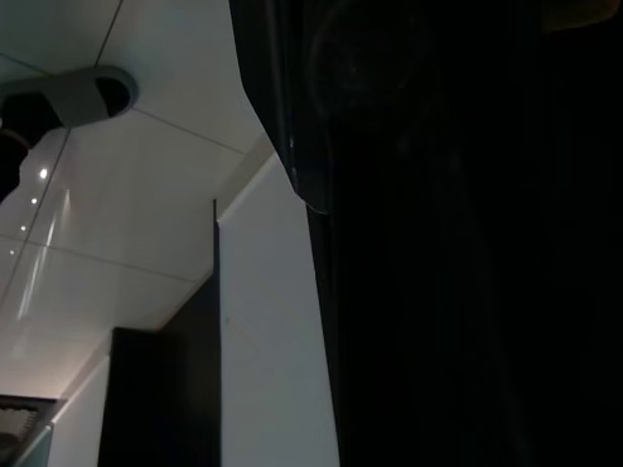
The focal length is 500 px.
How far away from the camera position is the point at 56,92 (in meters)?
0.89

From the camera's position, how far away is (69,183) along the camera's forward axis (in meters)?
1.11

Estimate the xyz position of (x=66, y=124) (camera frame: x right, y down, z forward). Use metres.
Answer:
(-0.442, -0.196, 0.914)

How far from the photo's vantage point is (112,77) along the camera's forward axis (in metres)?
0.91

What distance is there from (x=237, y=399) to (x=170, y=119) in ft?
1.82

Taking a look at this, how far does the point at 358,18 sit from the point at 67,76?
0.96m

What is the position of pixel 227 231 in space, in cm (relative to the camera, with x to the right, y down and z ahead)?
(-18.0, -0.3, 108.2)

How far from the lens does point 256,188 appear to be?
1.03 m

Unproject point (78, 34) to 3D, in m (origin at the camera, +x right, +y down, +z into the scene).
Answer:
(-0.392, -0.334, 0.860)

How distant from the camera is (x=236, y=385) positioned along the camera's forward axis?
34.10 inches

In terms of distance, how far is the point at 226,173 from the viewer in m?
1.14

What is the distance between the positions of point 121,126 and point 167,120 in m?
0.09

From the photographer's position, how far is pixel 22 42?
0.86 m

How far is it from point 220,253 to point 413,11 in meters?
1.04

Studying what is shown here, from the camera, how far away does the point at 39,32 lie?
852 mm

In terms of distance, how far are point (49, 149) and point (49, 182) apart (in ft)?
0.33

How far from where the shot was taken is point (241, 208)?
1.06 meters

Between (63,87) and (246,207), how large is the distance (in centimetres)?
39.2
